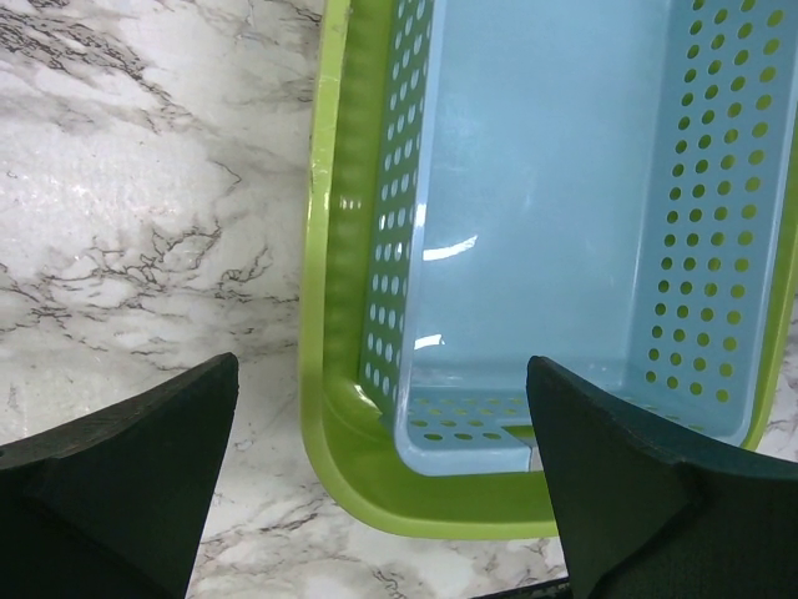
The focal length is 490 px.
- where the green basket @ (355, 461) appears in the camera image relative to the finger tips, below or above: below
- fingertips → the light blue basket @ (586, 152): 9.4 inches
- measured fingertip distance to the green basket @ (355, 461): 3.3 inches
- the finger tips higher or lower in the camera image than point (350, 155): lower
